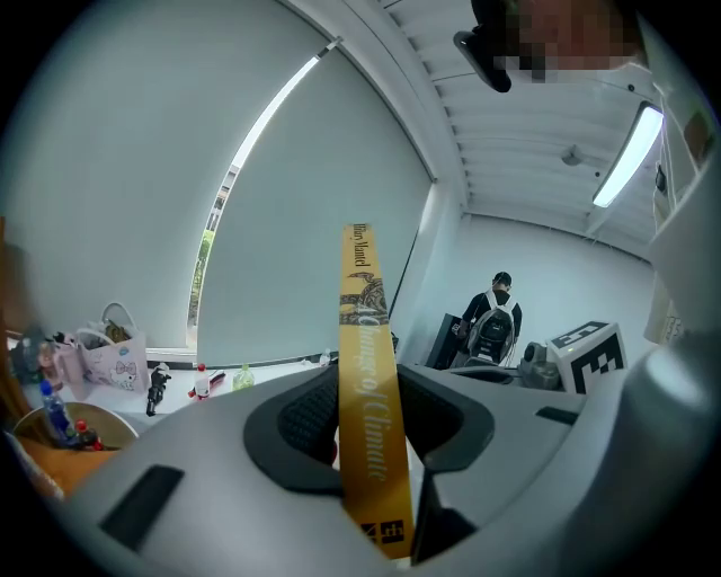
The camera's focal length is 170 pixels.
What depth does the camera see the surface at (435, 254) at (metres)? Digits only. 1.91
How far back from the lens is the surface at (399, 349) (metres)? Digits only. 1.86
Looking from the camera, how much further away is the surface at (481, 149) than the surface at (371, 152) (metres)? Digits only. 0.27
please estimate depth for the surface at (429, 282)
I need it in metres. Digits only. 2.00
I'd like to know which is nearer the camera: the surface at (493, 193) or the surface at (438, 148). surface at (438, 148)
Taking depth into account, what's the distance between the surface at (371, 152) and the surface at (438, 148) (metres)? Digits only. 0.92
